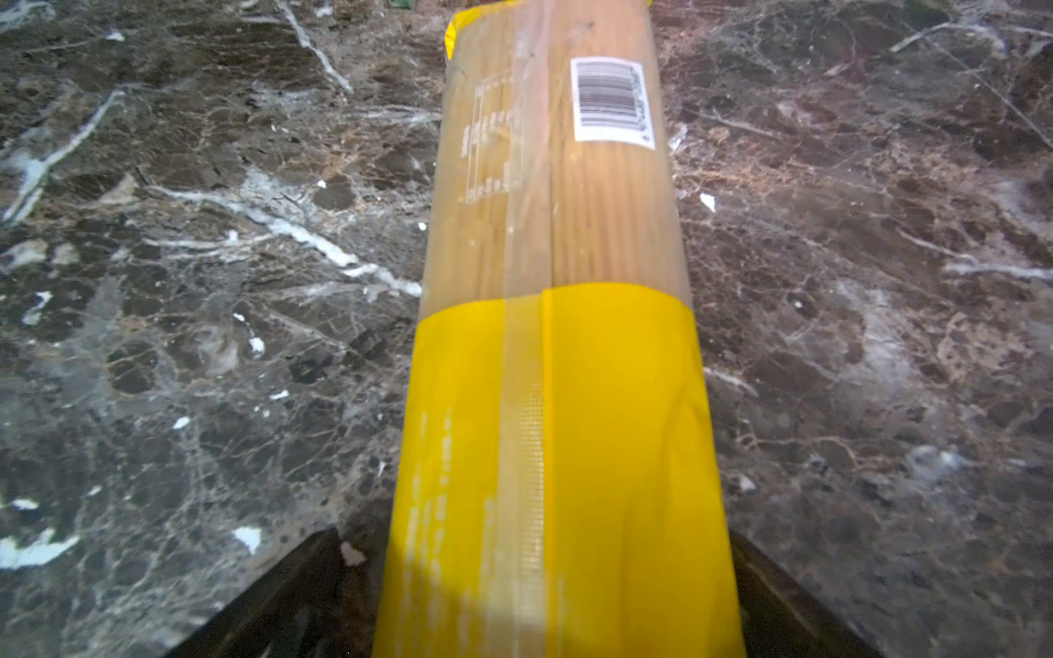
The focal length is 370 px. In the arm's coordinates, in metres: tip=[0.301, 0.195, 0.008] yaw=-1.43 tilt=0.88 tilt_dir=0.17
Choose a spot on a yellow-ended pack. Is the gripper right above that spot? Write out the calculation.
Yellow-ended pack: at (557, 549)
Spot straight below the gripper: (518, 551)
Offset right in the picture: about 0.008 m
Offset up in the picture: about 0.003 m
Picture right, in the arm's axes = (cos(yaw), sin(yaw)) = (cos(-1.43), sin(-1.43)) = (0.140, -0.990)
Picture up, in the arm's axes = (-sin(yaw), cos(yaw)) = (0.990, 0.140)
Move = offset right * picture right + offset up * picture up = 0.008 * (0.140, -0.990) + 0.003 * (0.990, 0.140) = (0.004, -0.007) m
Target = tip + move = (0.301, 0.195) + (0.004, -0.007) = (0.305, 0.188) m
Distance to move = sqrt(0.004^2 + (-0.007)^2) = 0.008 m
Lined up (within 0.02 m)? 0.008 < 0.02, so yes
